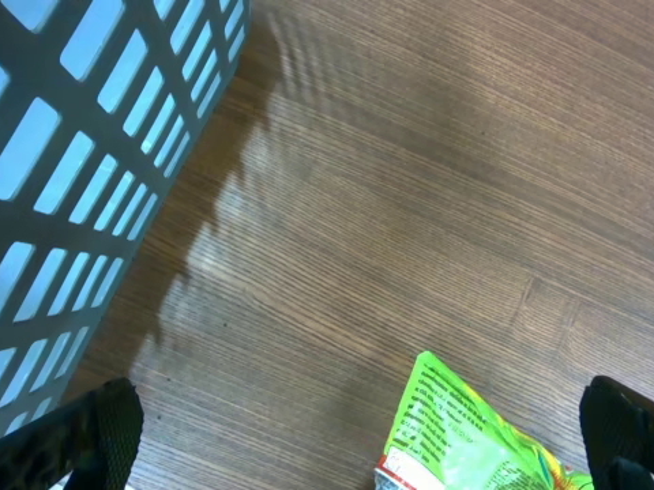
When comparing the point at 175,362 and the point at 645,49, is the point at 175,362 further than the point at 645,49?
No

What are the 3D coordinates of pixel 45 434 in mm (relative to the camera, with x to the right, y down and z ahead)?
(-44, 30, 73)

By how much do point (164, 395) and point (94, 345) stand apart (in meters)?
0.051

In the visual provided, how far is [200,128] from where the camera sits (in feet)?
0.890

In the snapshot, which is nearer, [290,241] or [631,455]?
[631,455]

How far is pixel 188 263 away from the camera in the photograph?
28.1cm

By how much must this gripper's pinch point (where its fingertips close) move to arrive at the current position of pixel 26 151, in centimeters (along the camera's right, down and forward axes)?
(-8.4, -5.8, 2.5)

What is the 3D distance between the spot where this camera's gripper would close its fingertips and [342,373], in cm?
18.5

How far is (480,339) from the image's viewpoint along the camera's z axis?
0.279 metres

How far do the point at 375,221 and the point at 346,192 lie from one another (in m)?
0.027

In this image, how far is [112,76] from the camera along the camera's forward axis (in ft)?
0.466

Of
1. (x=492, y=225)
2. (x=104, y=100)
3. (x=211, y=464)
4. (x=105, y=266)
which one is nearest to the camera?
(x=104, y=100)

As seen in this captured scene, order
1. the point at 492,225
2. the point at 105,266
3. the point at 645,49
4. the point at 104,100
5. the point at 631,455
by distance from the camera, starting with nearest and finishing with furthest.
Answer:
1. the point at 631,455
2. the point at 104,100
3. the point at 105,266
4. the point at 492,225
5. the point at 645,49

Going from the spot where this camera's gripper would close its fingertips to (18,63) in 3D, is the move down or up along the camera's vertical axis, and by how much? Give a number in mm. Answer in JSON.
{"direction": "up", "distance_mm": 75}

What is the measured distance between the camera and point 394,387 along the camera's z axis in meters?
0.274

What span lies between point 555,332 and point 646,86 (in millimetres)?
198

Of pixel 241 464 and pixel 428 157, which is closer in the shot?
pixel 241 464

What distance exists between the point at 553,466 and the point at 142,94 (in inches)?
11.40

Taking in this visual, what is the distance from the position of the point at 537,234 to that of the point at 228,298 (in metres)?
0.208

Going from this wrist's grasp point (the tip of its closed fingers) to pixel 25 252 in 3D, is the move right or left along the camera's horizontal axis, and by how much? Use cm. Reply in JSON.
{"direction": "left", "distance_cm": 9.8}

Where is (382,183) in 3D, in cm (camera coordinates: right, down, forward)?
(3.7, -4.1, 29.2)

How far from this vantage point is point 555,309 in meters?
0.283

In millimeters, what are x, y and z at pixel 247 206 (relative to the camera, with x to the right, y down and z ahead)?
(-50, -25, 288)

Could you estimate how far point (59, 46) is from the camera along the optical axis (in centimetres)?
11.4

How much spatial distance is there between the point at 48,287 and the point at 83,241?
0.069 ft

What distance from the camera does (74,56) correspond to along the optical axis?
12.1cm

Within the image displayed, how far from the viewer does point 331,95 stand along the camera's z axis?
0.299m
